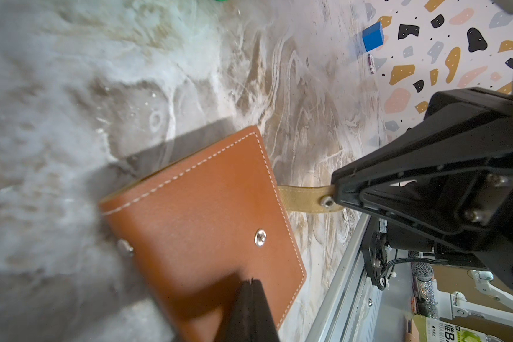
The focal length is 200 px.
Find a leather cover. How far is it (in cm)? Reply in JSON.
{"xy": [189, 216], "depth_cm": 7.8}
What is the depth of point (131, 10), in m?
0.08
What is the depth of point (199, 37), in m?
0.11
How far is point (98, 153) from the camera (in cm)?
7.1
